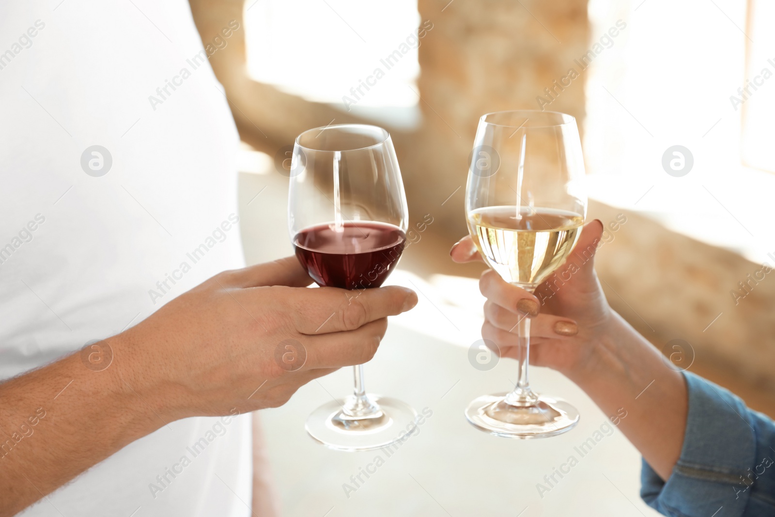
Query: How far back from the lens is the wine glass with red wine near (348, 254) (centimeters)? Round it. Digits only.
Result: 65
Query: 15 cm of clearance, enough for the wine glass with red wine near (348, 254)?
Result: Yes.
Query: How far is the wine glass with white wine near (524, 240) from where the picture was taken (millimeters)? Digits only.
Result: 670
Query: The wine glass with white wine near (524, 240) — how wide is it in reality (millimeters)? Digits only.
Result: 64
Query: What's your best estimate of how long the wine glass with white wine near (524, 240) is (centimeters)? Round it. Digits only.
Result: 21
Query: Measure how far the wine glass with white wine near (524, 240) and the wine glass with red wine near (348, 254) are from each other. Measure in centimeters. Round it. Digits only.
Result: 11
